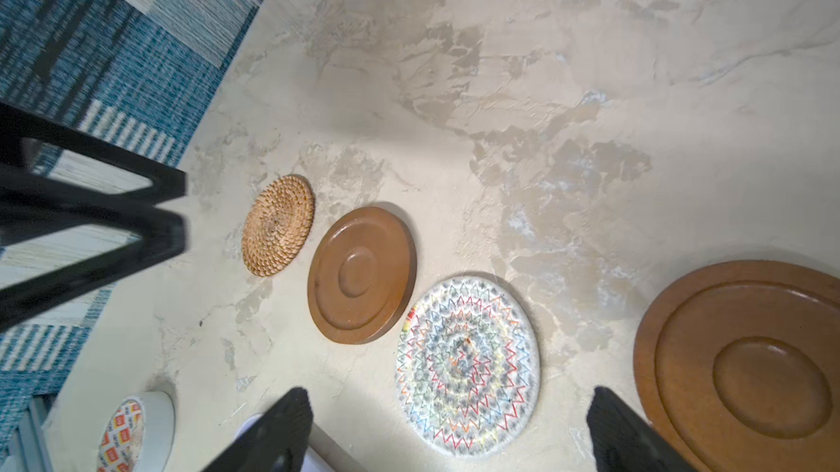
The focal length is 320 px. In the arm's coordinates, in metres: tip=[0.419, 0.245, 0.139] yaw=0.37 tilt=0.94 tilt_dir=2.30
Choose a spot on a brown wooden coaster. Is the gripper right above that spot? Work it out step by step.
Brown wooden coaster: pixel (365, 260)
Where the gripper would land: (532, 392)
Error right in the picture ≈ -0.137 m
Error up in the picture ≈ 0.093 m
Picture right, in the arm's axes = (cos(yaw), sin(yaw)) = (cos(0.37), sin(0.37)) = (0.932, 0.362)
Picture up, in the arm's axes = (-sin(yaw), cos(yaw)) = (-0.362, 0.932)
Move = error right * picture right + error up * picture up = -0.137 * (0.932, 0.362) + 0.093 * (-0.362, 0.932) = (-0.161, 0.037) m
New position = tip + move = (0.419, 0.245) + (-0.161, 0.037) = (0.258, 0.282) m
Length of the move = sqrt((-0.161)^2 + 0.037^2) = 0.165 m
Lined up (within 0.02 m)? 0.165 >= 0.02, so no
